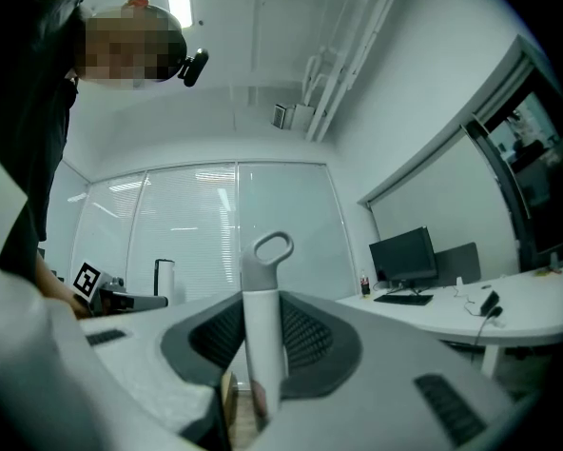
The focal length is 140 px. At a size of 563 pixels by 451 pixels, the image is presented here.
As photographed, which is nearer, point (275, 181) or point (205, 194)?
point (205, 194)

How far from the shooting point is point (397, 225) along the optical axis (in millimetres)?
1281

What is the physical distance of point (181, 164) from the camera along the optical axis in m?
1.384

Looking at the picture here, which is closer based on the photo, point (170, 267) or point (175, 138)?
point (170, 267)

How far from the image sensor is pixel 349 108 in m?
1.480

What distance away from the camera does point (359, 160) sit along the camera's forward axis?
1.538 m

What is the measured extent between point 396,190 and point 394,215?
0.822 feet

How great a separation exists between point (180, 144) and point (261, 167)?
3.866 ft

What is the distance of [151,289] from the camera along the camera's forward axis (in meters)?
0.955

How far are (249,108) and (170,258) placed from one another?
7.931 feet

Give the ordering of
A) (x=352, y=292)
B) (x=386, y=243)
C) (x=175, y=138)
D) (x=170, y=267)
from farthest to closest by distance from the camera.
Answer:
(x=175, y=138) > (x=352, y=292) > (x=386, y=243) > (x=170, y=267)

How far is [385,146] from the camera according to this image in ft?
3.744

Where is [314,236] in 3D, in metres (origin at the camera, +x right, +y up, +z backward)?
(0.333, -0.111, -1.450)

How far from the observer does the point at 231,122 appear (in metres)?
1.752

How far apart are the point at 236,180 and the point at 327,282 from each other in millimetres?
1412

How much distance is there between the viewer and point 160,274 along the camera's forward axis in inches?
31.20

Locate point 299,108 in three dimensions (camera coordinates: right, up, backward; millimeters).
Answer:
(261, 1533, -1594)

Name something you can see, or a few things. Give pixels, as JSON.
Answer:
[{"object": "white broom handle", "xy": [262, 346]}]
